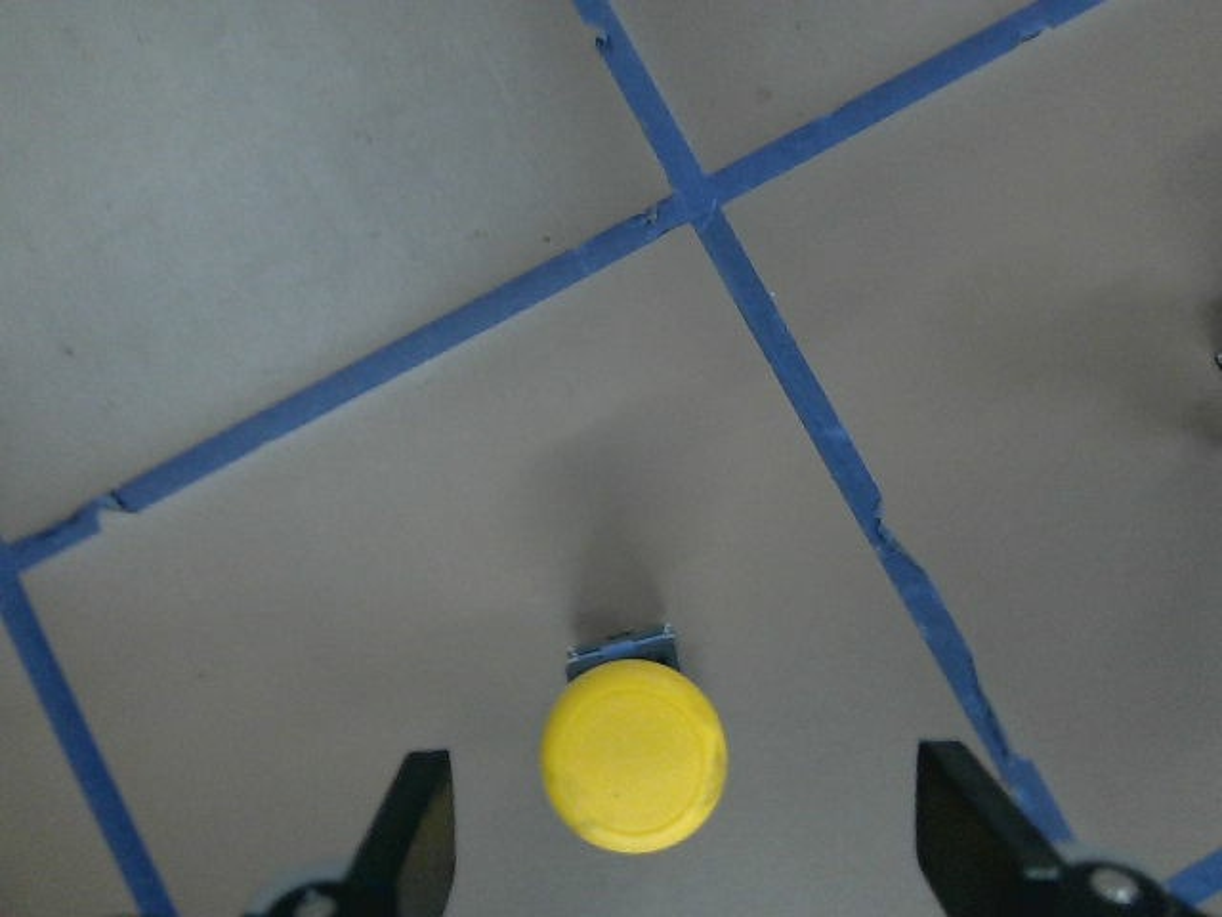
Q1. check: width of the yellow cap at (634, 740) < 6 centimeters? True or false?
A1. True.

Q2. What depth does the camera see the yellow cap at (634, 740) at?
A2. Approximately 0.187 meters.

